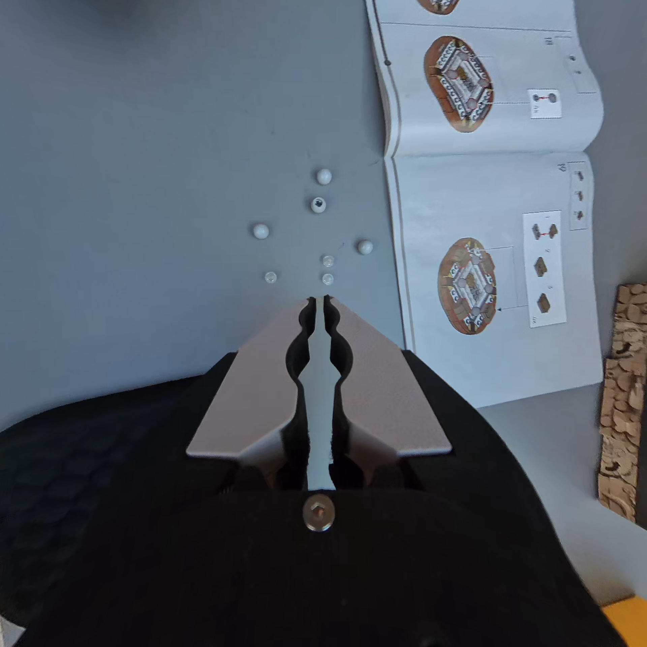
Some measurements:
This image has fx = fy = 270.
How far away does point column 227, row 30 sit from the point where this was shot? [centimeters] Measured from the camera, point column 227, row 30 is 17.7 centimeters away.
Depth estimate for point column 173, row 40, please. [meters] Relative to the camera, point column 173, row 40 sits at a depth of 0.172 meters.
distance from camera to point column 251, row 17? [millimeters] The distance between the lens and point column 251, row 17 is 179 millimeters.
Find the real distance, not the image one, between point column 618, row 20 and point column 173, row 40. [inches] The distance separating point column 618, row 20 and point column 173, row 40 is roughly 14.0 inches.
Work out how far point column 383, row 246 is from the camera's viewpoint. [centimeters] Point column 383, row 246 sits 19.9 centimeters from the camera.
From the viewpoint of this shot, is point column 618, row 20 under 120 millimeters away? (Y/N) N.
